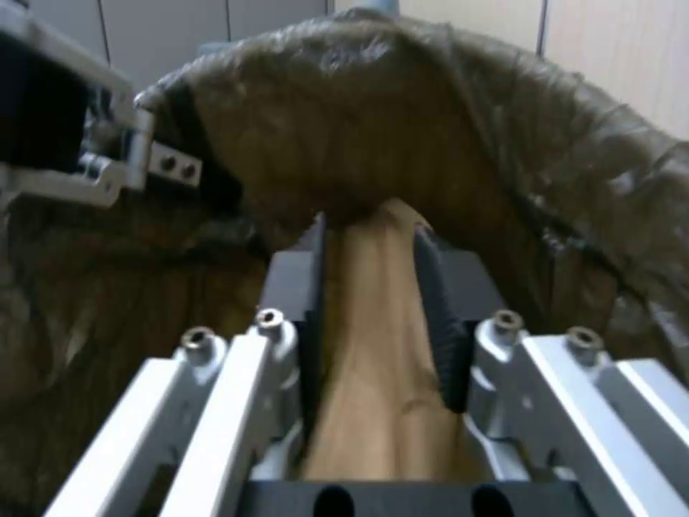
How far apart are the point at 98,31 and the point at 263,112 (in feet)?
6.083

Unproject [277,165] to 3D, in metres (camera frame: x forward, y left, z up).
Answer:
(0.183, 0.036, 0.037)

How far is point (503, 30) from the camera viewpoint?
1.034 m

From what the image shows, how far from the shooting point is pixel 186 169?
171mm

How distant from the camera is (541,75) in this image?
0.449 feet

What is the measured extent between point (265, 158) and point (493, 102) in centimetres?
10.9

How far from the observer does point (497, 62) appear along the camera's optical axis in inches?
5.73

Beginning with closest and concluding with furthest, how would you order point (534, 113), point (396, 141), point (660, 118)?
point (534, 113) → point (396, 141) → point (660, 118)

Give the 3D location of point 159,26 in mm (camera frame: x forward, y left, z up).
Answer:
(1648, 885, 826)

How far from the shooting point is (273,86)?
6.64 inches

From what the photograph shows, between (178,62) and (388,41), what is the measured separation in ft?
6.121

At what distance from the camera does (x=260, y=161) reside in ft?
0.597

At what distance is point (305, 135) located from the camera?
0.583 ft

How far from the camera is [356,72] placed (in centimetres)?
16.1

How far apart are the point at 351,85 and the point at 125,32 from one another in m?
1.889

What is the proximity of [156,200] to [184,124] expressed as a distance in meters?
0.034

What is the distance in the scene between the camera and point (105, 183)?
14.9 centimetres

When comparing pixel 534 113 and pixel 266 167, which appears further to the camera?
pixel 266 167

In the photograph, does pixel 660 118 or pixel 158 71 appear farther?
pixel 158 71

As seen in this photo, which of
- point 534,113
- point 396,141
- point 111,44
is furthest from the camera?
point 111,44

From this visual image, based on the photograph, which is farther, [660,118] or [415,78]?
[660,118]

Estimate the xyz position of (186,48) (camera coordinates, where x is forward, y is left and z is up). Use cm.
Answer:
(172.0, 78.7, 77.8)

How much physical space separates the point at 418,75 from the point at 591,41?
962 mm
